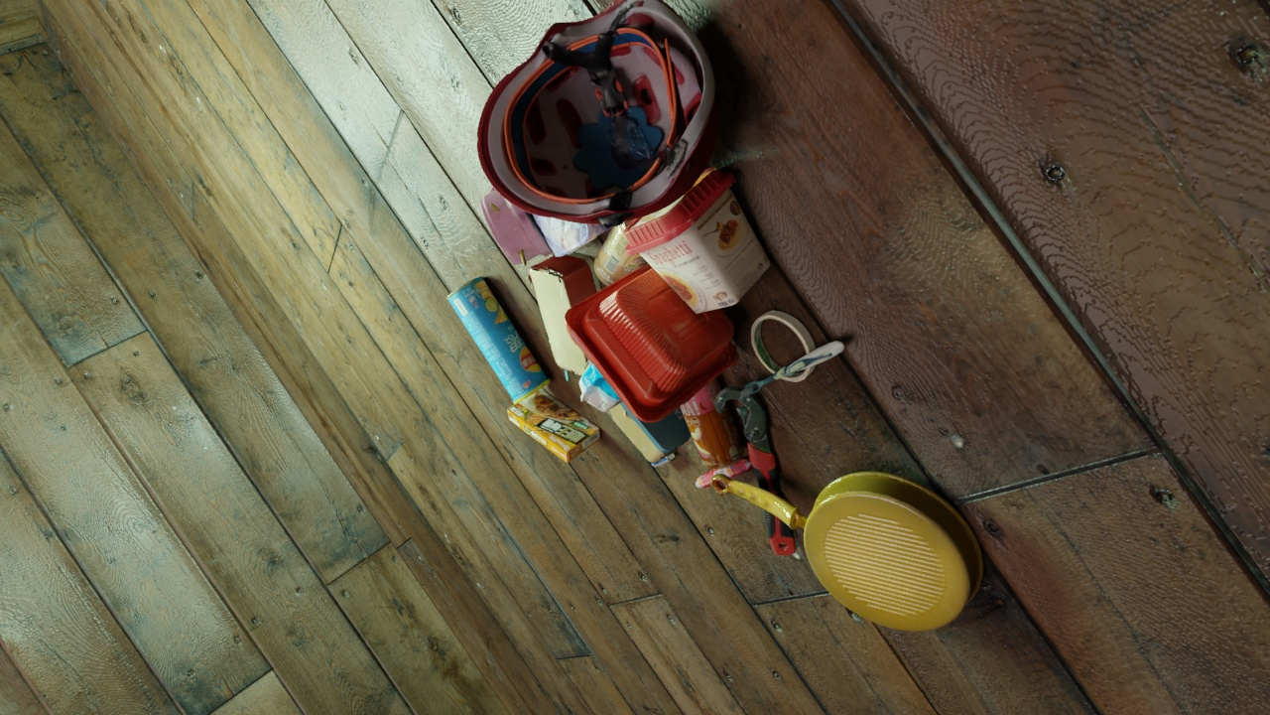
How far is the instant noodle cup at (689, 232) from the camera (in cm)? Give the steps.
Edges: (627, 251), (733, 175)
Physical size parallel to the image plane ≈ 14.2 cm
Apparent size = √((733 − 627)² + (251 − 175)²) = 130 px
Focal length ≈ 910 px
Depth = focal length × physical size ÷ apparent size = 910 × 14.2 ÷ 130 = 99.4 cm
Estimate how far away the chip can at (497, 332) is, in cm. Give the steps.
Edges: (464, 284), (532, 391)
Physical size parallel to the image plane ≈ 21.0 cm
Apparent size = √((532 − 464)² + (391 − 284)²) = 127 px
Depth = focal length × physical size ÷ apparent size = 910 × 21.0 ÷ 127 = 150.5 cm
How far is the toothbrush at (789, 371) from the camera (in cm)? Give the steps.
Edges: (745, 395), (844, 343)
Physical size parallel to the image plane ≈ 12.5 cm
Apparent size = √((844 − 745)² + (395 − 343)²) = 112 px
Depth = focal length × physical size ÷ apparent size = 910 × 12.5 ÷ 112 = 101.6 cm
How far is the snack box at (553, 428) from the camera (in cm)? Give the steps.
Edges: (522, 397), (584, 450)
Physical size parallel to the image plane ≈ 13.5 cm
Apparent size = √((584 − 522)² + (450 − 397)²) = 82 px
Depth = focal length × physical size ÷ apparent size = 910 × 13.5 ÷ 82 = 149.8 cm
